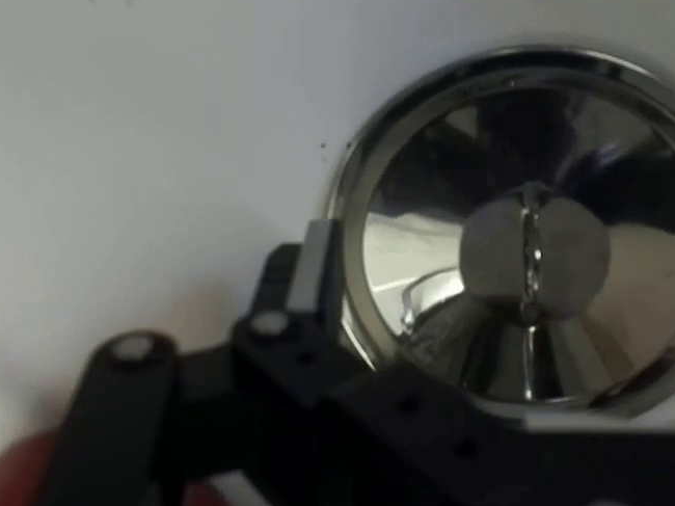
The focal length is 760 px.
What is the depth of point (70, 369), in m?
0.203
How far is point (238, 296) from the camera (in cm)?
19.2
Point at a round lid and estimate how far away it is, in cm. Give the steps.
Pixel: (540, 206)
Opposite edges: (534, 403), (545, 48)
Size in the image = √((545 - 534)² + (403 - 48)²) = 355 px
Real size ≈ 8.9 cm
Depth = focal length × real size / size in the image = 760 × 8.9 / 355 = 19.1 cm
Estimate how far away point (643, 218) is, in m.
0.177
